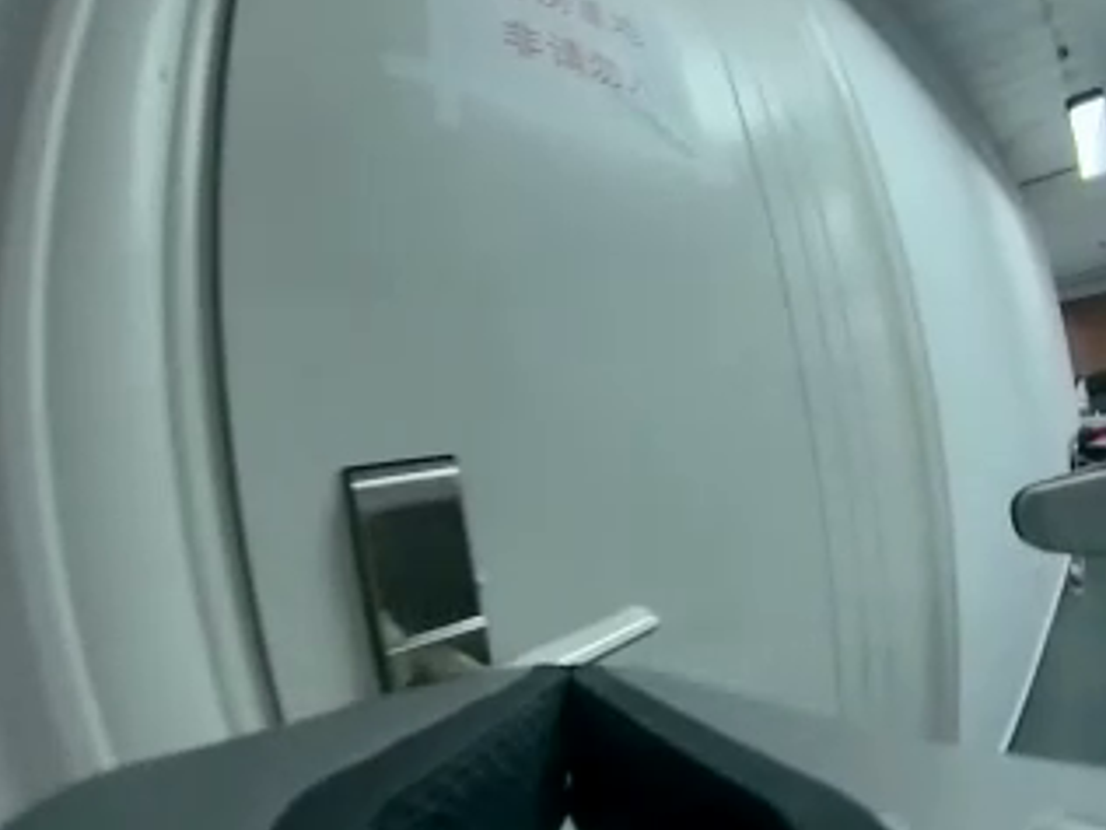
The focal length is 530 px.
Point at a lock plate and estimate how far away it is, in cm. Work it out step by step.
Position in the image: (407, 562)
Endpoints: (357, 581), (471, 560)
Size in the image = √((471 - 357)² + (581 - 560)²) = 116 px
True size ≈ 6.5 cm
Depth = focal length × true size / size in the image = 530 × 6.5 / 116 = 29.7 cm
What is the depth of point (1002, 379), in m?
1.311
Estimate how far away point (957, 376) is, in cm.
98.5
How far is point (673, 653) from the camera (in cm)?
39.9
